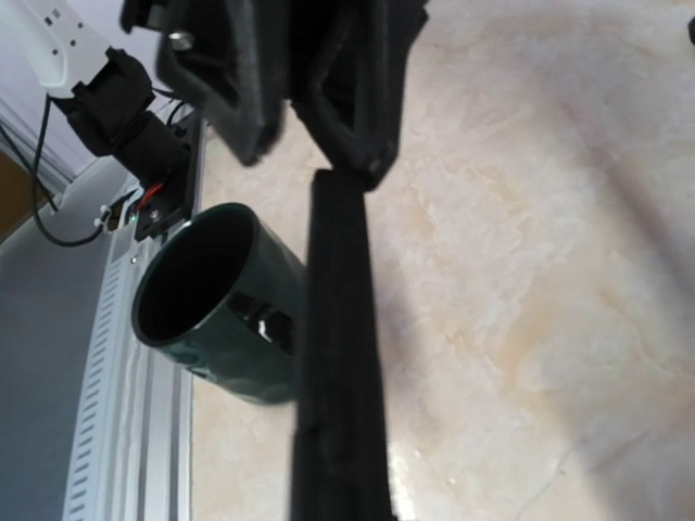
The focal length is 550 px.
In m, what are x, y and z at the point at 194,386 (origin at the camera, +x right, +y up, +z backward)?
(-0.099, -0.085, -0.360)

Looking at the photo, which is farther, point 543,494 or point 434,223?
point 434,223

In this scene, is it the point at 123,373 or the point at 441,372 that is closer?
the point at 441,372

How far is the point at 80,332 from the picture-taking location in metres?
0.494

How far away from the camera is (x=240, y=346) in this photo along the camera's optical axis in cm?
26.1

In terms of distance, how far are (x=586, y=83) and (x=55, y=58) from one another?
423 mm

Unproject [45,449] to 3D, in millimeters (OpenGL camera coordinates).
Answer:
(-247, -158, -415)

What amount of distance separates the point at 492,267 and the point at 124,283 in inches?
13.97

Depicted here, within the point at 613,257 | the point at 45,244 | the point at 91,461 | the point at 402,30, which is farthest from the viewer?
the point at 45,244

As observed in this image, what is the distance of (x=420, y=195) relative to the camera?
348mm

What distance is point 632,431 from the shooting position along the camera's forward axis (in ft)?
0.649

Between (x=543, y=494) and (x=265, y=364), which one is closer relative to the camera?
(x=543, y=494)

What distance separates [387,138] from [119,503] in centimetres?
31.7

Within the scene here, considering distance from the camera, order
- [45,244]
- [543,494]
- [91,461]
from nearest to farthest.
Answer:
1. [543,494]
2. [91,461]
3. [45,244]

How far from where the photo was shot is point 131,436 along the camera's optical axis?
14.29 inches

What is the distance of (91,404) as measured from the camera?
0.413 metres

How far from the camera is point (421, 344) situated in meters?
0.281

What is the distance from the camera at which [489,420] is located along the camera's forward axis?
236mm

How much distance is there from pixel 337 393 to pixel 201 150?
55.1 centimetres

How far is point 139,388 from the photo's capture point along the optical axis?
391mm

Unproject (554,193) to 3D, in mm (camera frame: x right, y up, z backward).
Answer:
(115, 36, -289)

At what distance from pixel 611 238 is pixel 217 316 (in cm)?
19.1

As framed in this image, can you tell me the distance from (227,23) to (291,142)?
1.081 ft
